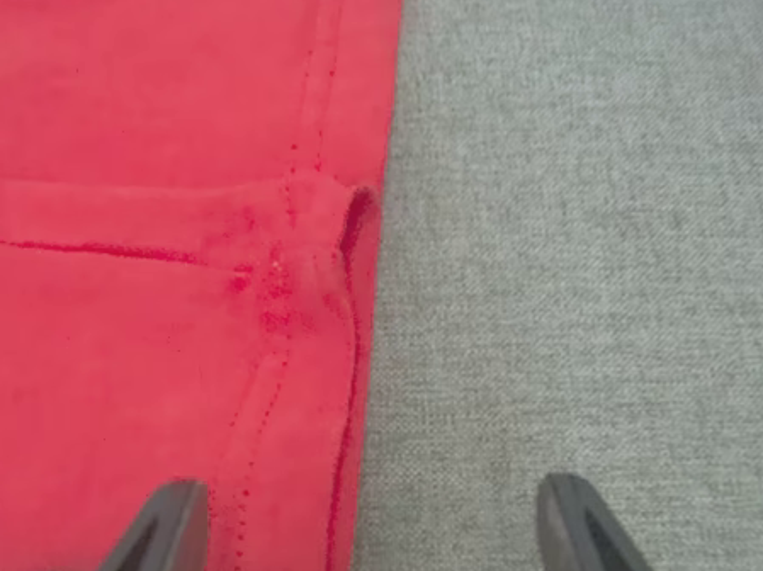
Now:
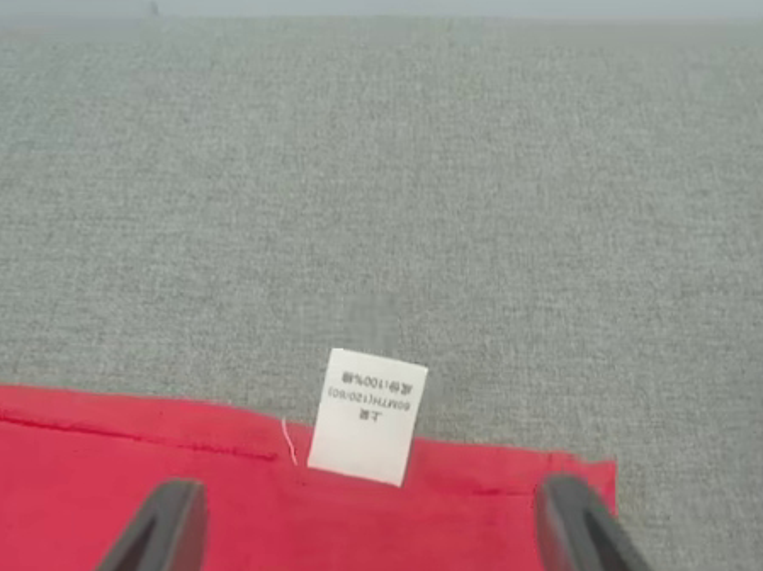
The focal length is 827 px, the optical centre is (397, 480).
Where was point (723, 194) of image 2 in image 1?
out of view
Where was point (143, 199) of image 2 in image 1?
out of view
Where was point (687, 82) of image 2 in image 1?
out of view
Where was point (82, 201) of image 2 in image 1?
out of view
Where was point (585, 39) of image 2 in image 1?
out of view
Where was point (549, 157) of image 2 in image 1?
out of view
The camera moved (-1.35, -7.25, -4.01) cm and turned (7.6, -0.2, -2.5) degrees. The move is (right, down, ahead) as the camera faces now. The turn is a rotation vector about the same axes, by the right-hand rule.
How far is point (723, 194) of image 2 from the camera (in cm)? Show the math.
In image 1: out of view, so can't triangulate
Depth ≈ 28.4 cm
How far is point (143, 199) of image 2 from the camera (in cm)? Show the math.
In image 1: out of view, so can't triangulate
Depth ≈ 27.8 cm
